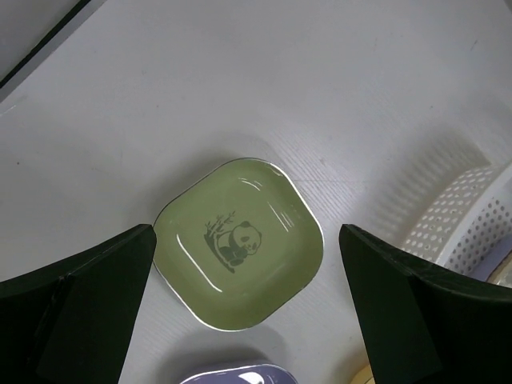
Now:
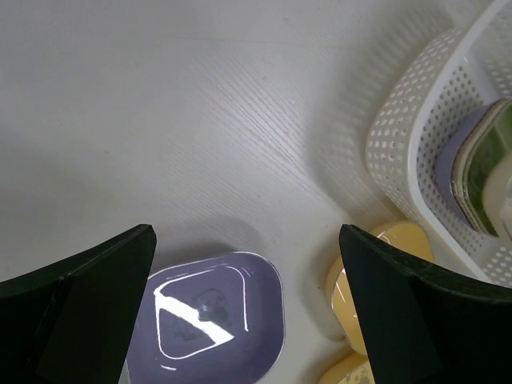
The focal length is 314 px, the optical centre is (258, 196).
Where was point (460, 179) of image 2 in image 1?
hidden
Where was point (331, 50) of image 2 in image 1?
[362, 184]
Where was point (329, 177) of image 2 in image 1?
hidden
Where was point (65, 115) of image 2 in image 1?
hidden
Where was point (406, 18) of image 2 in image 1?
[435, 154]
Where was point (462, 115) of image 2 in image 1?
[496, 238]
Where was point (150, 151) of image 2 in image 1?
[198, 267]
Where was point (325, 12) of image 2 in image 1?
[357, 153]
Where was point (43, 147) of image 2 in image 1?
hidden
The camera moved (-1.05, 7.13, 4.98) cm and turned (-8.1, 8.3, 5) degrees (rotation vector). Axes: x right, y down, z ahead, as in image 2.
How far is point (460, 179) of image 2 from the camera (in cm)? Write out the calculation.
Same point in image 1: hidden, so can't triangulate
Estimated depth ≈ 33.2 cm
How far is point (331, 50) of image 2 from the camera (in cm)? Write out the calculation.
Same point in image 1: (362, 184)
Lens distortion: small
Corrected for the turn = (362, 184) rotated by (8.1, -8.3, -5) degrees = (312, 133)
Parallax in y = 133 - 50 = 83 px
Pixels from centre = 133 - 196 = -63 px
Depth = (focal length · move down - pixels from centre · move ahead) / parallax = (314 · 7.13 - (-63) · 4.98) / 83 = (2238.82 - (-313.74)) / 83 = 2552.56 / 83 = 30.8 cm
